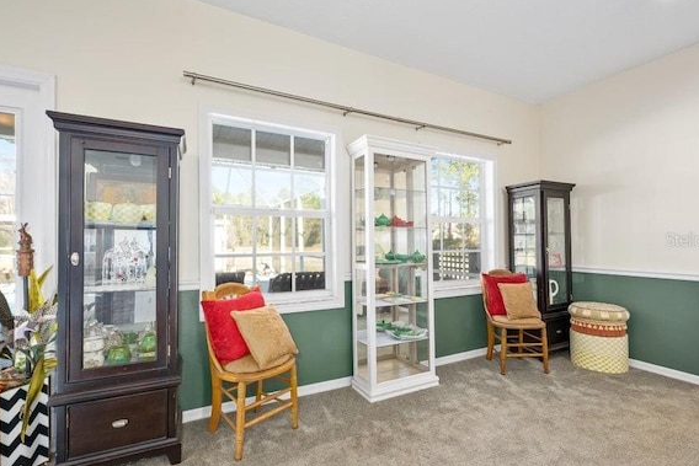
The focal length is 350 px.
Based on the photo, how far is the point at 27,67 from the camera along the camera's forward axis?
2.08 metres

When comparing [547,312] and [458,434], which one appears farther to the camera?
[547,312]

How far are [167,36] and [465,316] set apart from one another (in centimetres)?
355

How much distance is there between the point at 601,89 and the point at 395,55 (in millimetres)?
2277

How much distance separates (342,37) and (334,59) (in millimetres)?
182

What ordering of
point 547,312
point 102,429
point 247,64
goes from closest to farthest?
point 102,429 → point 247,64 → point 547,312

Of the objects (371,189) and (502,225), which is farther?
(502,225)

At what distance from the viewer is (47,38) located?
6.97 feet

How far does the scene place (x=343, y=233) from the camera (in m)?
3.01

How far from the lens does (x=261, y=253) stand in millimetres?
2816

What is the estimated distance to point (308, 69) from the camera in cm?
290

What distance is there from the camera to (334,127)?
300cm

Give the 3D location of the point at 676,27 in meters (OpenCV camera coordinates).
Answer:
(2.59, -1.63, 2.81)

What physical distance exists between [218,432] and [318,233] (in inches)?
64.0

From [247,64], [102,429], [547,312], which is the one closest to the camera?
[102,429]

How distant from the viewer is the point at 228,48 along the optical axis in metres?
2.62

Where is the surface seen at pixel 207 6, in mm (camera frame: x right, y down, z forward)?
(-1019, -1622, 2544)

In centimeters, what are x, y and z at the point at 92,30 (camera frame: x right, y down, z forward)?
(-162, -128, 223)

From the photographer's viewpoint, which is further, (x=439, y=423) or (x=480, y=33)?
(x=480, y=33)

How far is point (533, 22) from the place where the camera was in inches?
108

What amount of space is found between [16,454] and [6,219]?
1314 mm

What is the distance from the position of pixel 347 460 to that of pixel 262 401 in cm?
61

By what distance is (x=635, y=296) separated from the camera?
3406 mm
